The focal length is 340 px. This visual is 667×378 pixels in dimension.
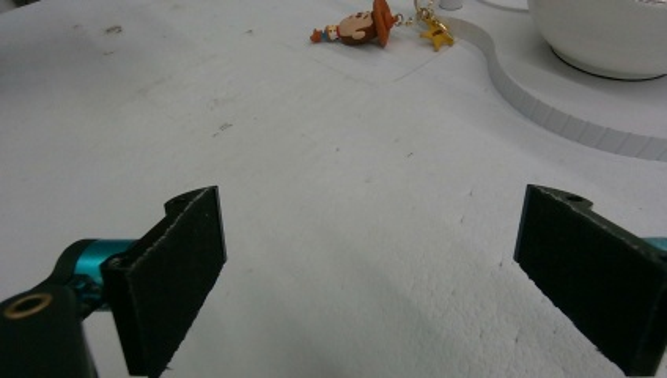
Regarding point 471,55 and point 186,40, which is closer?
point 471,55

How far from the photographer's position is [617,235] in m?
0.07

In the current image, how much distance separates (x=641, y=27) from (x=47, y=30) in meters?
0.52

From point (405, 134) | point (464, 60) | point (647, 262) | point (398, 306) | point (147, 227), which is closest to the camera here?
point (647, 262)

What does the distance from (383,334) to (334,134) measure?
0.418 feet

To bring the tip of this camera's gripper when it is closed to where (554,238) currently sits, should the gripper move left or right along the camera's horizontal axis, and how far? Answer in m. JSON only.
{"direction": "right", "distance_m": 0.046}

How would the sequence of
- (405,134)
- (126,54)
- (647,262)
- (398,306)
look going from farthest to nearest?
(126,54), (405,134), (398,306), (647,262)

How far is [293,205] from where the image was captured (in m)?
0.19

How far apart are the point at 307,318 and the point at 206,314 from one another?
1.77 inches

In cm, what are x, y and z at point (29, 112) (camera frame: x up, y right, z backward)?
(6.0, -24.1, -26.9)

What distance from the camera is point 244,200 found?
0.628 ft

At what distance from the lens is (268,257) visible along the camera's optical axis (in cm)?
16.7

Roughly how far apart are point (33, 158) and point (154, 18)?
22.1 cm

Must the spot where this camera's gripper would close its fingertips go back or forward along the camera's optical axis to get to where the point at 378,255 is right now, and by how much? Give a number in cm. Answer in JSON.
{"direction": "forward", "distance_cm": 5.0}

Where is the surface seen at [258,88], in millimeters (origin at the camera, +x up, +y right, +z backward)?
(77, -58, -265)

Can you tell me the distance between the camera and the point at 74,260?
0.237 feet

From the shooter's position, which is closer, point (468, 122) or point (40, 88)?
point (468, 122)

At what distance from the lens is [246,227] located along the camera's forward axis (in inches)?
7.07

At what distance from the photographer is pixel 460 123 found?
0.22 m

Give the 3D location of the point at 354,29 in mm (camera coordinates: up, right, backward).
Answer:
(132, 18, -282)

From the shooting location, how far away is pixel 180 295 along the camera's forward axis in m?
0.08

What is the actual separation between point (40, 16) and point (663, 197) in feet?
1.98

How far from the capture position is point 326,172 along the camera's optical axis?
0.20 m

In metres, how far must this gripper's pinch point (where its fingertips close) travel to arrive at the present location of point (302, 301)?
0.06

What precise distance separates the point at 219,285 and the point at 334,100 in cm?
15.1

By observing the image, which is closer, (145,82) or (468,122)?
(468,122)

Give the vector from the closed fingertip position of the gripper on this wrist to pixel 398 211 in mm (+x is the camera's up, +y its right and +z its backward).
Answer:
(-6, 25, -66)
